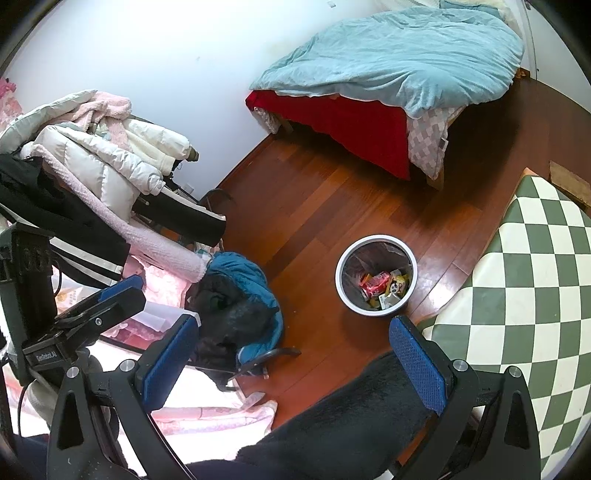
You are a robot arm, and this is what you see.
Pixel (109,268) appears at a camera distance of 51 cm.
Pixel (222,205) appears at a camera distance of 177 cm.
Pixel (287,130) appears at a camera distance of 180 cm.
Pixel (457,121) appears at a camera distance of 98 cm.
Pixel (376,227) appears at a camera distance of 101 cm.
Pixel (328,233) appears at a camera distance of 112 cm.
